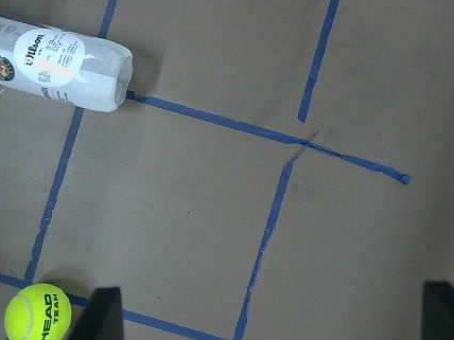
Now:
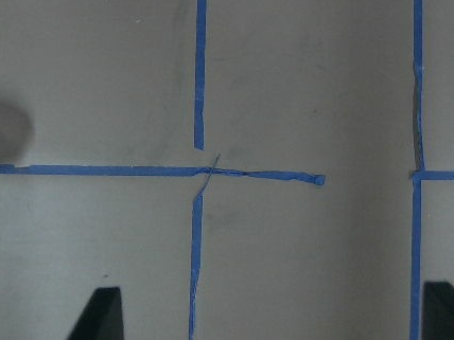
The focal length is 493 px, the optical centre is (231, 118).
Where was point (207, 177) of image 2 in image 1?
[301, 148]
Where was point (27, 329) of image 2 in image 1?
[107, 240]
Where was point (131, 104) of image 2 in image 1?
[250, 65]
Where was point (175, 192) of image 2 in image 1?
[269, 154]
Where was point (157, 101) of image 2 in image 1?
[274, 68]
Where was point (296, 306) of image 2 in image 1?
[352, 289]
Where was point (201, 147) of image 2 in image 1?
[302, 120]
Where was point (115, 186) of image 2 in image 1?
[217, 135]
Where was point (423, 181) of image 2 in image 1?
out of view
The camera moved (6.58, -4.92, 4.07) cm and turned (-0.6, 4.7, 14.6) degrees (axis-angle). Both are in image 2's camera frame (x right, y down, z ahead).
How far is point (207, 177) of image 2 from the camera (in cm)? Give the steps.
Match in image 1: (301, 148)
Lens distortion: small
Without the rotation = (301, 148) rotated by (0.6, -4.7, -14.6) degrees = (265, 129)
Parallax in x = 265 − 207 = 58 px
Pixels from centre = 265 − 231 = 34 px
Depth = (focal length × move right − pixels from centre × move ahead) ÷ parallax = (493 × 6.58 − 34 × 4.07) ÷ 58 = (3243.94 − 138.38) ÷ 58 = 3105.56 ÷ 58 = 53.5 cm
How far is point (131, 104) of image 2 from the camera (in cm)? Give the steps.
Match in image 1: (250, 65)
Lens distortion: small
Without the rotation = (250, 65) rotated by (0.6, -4.7, -14.6) degrees = (195, 62)
Parallax in x = 195 − 131 = 64 px
Pixels from centre = 195 − 231 = -36 px
Depth = (focal length × move right − pixels from centre × move ahead) ÷ parallax = (493 × 6.58 − (-36) × 4.07) ÷ 64 = (3243.94 − (-146.52)) ÷ 64 = 3390.46 ÷ 64 = 53.0 cm
